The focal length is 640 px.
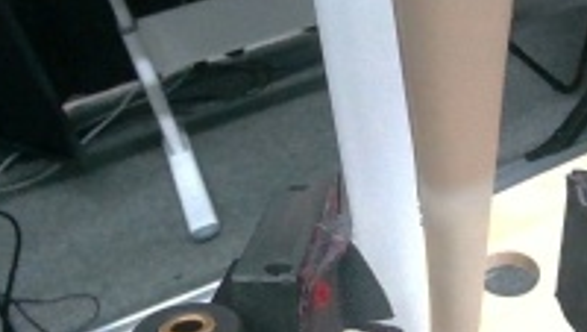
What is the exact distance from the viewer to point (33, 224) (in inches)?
64.92

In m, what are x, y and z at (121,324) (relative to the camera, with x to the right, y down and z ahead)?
(-0.334, 0.316, 1.317)

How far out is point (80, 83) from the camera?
78.87 inches

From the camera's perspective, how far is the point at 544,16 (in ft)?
6.981

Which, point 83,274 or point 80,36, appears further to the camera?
point 80,36

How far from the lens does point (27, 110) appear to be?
1.702 m

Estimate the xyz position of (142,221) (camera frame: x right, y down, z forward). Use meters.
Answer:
(-0.347, 0.134, 1.568)

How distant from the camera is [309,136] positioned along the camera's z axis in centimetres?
171.3

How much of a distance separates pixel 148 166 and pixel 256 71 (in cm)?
48.8

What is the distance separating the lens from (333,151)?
1643 millimetres

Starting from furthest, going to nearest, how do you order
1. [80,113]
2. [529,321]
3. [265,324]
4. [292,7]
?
[80,113] > [292,7] > [529,321] > [265,324]

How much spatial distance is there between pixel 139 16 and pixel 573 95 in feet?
3.887

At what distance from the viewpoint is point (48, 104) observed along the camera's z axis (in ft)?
5.389

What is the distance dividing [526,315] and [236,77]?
65.94 inches

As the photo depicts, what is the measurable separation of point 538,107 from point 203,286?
102.8 centimetres

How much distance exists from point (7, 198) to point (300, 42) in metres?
0.982

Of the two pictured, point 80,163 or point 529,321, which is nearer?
point 529,321

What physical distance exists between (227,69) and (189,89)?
15.7cm

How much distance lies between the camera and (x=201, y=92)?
1.978 m

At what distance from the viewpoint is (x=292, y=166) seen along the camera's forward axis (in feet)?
5.331

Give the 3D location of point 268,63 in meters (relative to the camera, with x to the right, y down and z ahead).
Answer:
(-0.070, -0.323, 2.076)

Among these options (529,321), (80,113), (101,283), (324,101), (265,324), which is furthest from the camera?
(80,113)

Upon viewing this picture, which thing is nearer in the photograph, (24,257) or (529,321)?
(529,321)
